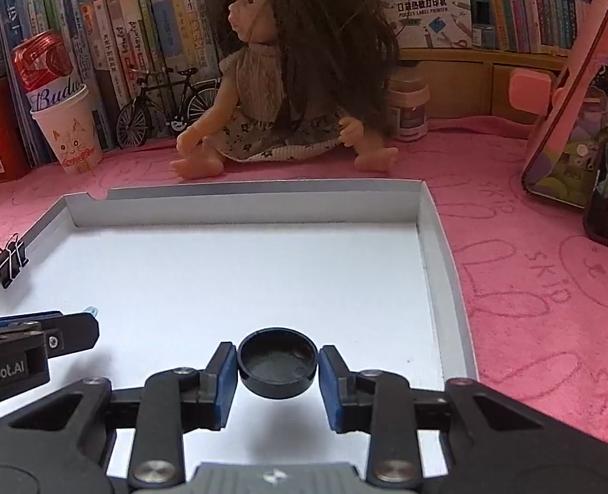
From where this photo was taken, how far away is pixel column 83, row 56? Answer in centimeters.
approximately 44.0 centimetres

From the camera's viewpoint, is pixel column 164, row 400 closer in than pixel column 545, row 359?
yep

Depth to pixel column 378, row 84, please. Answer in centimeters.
approximately 35.7 centimetres

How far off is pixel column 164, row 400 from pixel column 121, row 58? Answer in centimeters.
approximately 51.3 centimetres

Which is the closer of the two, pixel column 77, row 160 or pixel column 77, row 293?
pixel column 77, row 293

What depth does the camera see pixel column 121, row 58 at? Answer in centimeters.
approximately 45.9 centimetres

